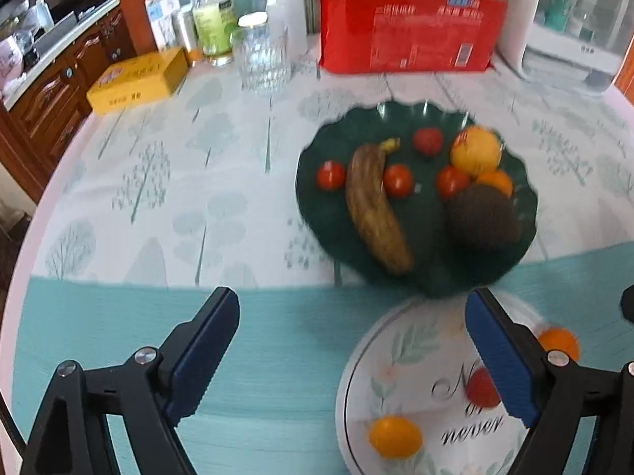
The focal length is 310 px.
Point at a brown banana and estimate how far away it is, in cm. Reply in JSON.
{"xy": [376, 209], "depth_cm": 25.8}
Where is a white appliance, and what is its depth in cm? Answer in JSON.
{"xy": [570, 10], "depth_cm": 35.4}
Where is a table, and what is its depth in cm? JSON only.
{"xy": [172, 178], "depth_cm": 32.8}
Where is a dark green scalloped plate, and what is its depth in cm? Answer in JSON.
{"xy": [320, 189], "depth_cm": 29.7}
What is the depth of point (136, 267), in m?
0.261
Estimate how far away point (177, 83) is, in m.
0.452
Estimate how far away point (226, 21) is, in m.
0.431
